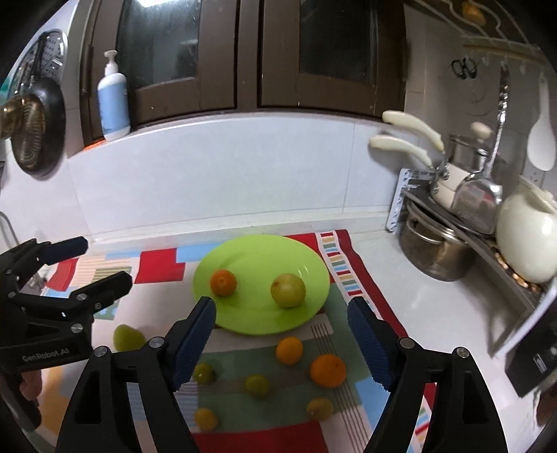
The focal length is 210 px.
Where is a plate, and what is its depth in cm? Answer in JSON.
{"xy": [257, 254], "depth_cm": 39.7}
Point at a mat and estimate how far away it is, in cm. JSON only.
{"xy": [160, 266], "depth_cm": 36.5}
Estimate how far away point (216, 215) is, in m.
0.405
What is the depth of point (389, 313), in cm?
29.6
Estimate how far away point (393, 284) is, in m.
0.348
